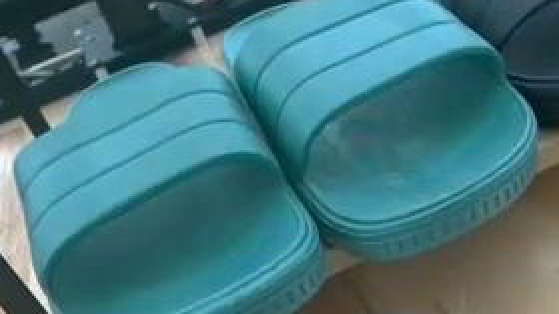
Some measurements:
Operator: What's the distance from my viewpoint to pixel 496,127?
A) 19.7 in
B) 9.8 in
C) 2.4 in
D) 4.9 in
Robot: B
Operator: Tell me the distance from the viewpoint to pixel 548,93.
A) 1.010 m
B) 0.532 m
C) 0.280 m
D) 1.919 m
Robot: C
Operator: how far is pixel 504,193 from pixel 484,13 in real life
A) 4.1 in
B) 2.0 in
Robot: A
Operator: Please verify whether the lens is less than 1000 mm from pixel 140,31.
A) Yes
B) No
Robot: A
